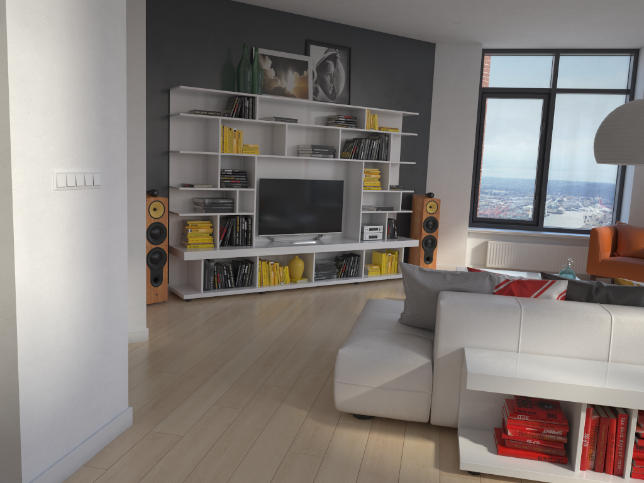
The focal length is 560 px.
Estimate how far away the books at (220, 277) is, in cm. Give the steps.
Edge pixels: (219, 262), (220, 289)
Actual span ≈ 27.6 cm
Apparent span = √((220 − 219)² + (289 − 262)²) = 27 px
Depth = focal length × actual span ÷ apparent span = 560 × 27.6 ÷ 27 = 572.4 cm
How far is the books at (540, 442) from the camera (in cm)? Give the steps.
Edge pixels: (502, 430), (564, 446)
Actual span ≈ 30.1 cm
Apparent span = √((564 − 502)² + (446 − 430)²) = 64 px
Depth = focal length × actual span ÷ apparent span = 560 × 30.1 ÷ 64 = 263.4 cm
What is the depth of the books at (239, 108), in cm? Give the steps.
Edge pixels: (242, 97), (237, 117)
Actual span ≈ 21.9 cm
Apparent span = √((242 − 237)² + (117 − 97)²) = 21 px
Depth = focal length × actual span ÷ apparent span = 560 × 21.9 ÷ 21 = 584.0 cm
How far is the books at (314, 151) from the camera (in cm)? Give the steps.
Edge pixels: (297, 150), (335, 151)
Actual span ≈ 42.9 cm
Apparent span = √((335 − 297)² + (151 − 150)²) = 38 px
Depth = focal length × actual span ÷ apparent span = 560 × 42.9 ÷ 38 = 632.2 cm
